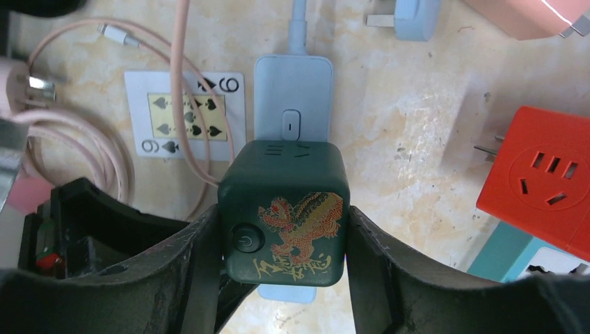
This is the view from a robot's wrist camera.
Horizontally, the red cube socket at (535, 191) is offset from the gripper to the right.
